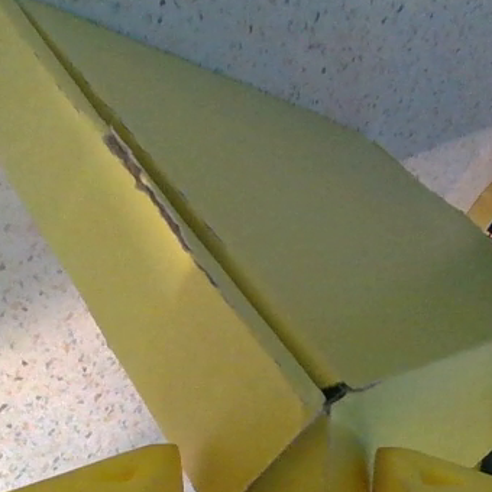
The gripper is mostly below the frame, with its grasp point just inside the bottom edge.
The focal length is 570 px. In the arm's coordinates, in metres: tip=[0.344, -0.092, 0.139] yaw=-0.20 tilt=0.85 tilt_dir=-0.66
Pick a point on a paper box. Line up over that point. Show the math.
Paper box: at (306, 314)
Spot straight below the gripper: (276, 476)
Offset right in the picture: about 0.018 m
Offset up in the picture: about 0.017 m
Picture right, in the arm's axes = (cos(yaw), sin(yaw)) = (cos(-0.20), sin(-0.20)) = (0.980, -0.199)
Picture up, in the arm's axes = (-sin(yaw), cos(yaw)) = (0.199, 0.980)
Move = offset right * picture right + offset up * picture up = 0.018 * (0.980, -0.199) + 0.017 * (0.199, 0.980) = (0.021, 0.013) m
Target = tip + move = (0.344, -0.092) + (0.021, 0.013) = (0.365, -0.079) m
Length of the move = sqrt(0.021^2 + 0.013^2) = 0.025 m
Already lined up (within 0.02 m)? 0.025 >= 0.02, so no
